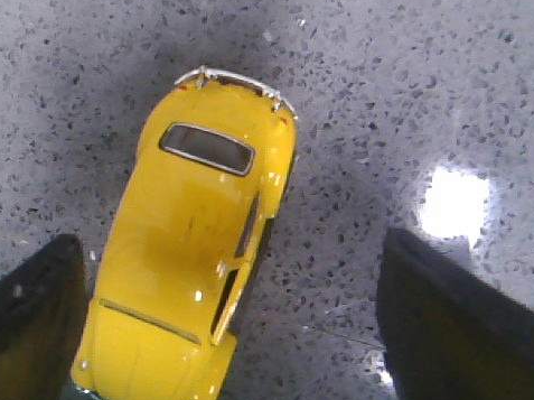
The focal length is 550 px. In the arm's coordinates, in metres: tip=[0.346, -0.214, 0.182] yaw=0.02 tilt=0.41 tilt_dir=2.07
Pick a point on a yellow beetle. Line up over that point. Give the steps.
Yellow beetle: pixel (199, 203)
Going straight down, the gripper lands at: (244, 268)
Error right in the image ~ -0.011 m
Error up in the image ~ 0.017 m
Image right, in the arm's axes = (cos(yaw), sin(yaw)) = (cos(0.02), sin(0.02)) = (1.000, 0.020)
Image up, in the arm's axes = (-sin(yaw), cos(yaw)) = (-0.020, 1.000)
Move = error right * image right + error up * image up = -0.011 * (1.000, 0.020) + 0.017 * (-0.020, 1.000) = (-0.011, 0.017) m
Goal = tip + move = (0.346, -0.214) + (-0.011, 0.017) = (0.335, -0.197) m
Length of the move = sqrt((-0.011)**2 + 0.017**2) = 0.02025 m
Lined up before moving (within 0.02 m)? 0.02025 >= 0.02, so no
